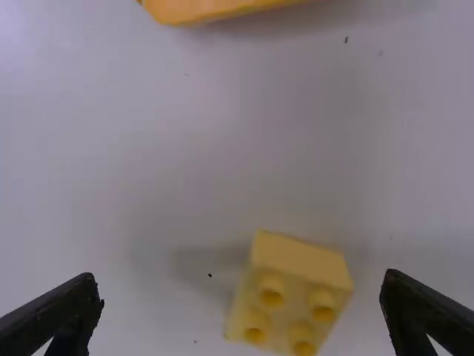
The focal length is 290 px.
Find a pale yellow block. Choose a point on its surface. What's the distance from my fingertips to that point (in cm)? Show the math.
Where the fingertips would meet: pixel (240, 288), depth ≈ 9.5 cm
Pale yellow block: pixel (290, 296), depth ≈ 8.9 cm
Forward = object depth − fingertip depth = 8.9 − 9.5 = -0.6 cm
Right of the fingertips ≈ 1.5 cm
Down from the fingertips ≈ 0.0 cm
Straight-line distance = √(forward² + right² + down²) = √((-0.6)² + 1.5² + 0.0²) = 1.6 cm
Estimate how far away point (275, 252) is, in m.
0.092
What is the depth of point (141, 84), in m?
0.089
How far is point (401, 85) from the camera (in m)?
0.081
